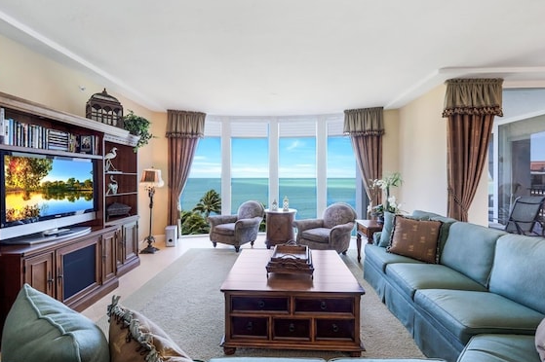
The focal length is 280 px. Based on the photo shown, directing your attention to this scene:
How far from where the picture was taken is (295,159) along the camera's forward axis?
6.05 m

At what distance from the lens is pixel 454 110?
361cm

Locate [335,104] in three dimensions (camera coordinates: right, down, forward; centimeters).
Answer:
(117, -141, 513)

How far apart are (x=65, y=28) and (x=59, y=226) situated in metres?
1.89

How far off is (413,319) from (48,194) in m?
3.53

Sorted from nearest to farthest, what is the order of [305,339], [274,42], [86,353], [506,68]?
[86,353] < [305,339] < [274,42] < [506,68]

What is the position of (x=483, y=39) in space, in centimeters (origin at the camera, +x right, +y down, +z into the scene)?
(205, -138, 271)

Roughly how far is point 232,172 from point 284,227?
1816 mm

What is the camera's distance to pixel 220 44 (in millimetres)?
2787

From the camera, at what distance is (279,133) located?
19.8 ft

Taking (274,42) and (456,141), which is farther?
(456,141)

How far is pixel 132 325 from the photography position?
0.88 meters

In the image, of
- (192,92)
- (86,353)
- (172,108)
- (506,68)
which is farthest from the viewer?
(172,108)

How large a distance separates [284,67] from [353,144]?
2.64 m

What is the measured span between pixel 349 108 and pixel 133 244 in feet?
14.7

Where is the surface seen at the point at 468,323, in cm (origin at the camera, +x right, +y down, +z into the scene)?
(116, 85, 163)

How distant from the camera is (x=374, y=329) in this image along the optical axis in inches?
93.8

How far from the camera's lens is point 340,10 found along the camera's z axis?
2232mm

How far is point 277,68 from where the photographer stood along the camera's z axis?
3405 mm

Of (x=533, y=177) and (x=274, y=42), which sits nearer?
(x=274, y=42)

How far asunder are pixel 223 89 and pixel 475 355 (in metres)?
4.01

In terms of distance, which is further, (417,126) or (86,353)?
(417,126)

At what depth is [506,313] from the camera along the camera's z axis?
1692 millimetres
